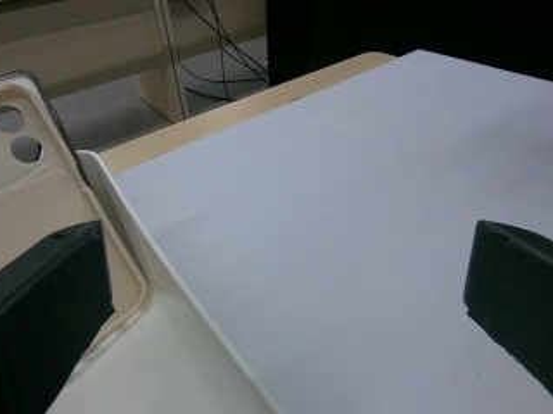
Find the distance between the surface at <197, 38> and the surface at <415, 283>.
A. 105.5 in
B. 66.5 in
B
Find the distance between the surface at <406, 71> and the surface at <251, 218>.
A. 15.8 in
B. 24.2 in
A
Find the distance between the surface at <38, 66> and the surface at <128, 71>.
A. 13.7 in
B. 7.6 in
A
What is the depth value of the surface at <197, 38>?
A. 106.8 in
B. 278.0 in
C. 172.3 in
D. 66.2 in
D
Camera-to-surface at <531, 159> range?
A. 31.8 in
B. 45.6 in
C. 22.1 in
D. 15.4 in
D
Is the surface at <251, 218> more distant from the camera than 17 in?
A. Yes
B. No
B
From the camera, how far is the surface at <128, 71>?
A. 115.0 in
B. 63.0 in
B
The surface at <406, 71> or the surface at <415, 283>, farther from camera?
A. the surface at <406, 71>
B. the surface at <415, 283>
A
